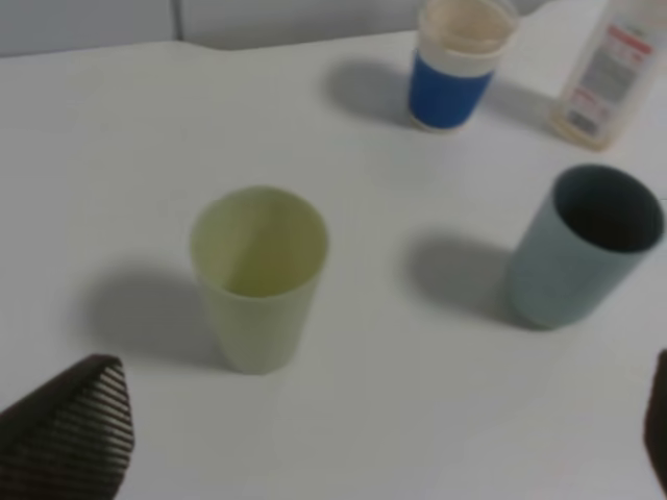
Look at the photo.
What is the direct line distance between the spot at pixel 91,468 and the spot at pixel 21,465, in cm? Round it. 2 cm
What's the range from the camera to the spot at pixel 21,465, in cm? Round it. 9 cm
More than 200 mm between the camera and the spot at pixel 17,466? no
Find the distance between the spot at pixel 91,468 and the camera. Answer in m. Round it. 0.11 m
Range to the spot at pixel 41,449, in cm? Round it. 9 cm
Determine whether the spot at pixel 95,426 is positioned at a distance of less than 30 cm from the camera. yes
